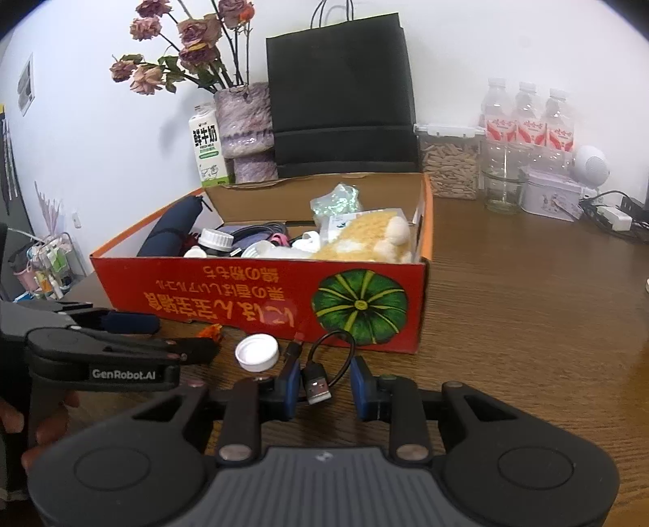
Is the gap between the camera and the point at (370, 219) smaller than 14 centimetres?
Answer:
No.
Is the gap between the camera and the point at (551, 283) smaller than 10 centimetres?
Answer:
No.
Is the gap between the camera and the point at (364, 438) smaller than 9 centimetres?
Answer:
No.
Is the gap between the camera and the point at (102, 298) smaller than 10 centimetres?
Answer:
No.
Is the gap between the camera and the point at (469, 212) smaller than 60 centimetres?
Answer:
Yes.
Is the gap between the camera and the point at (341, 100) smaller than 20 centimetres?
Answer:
No.
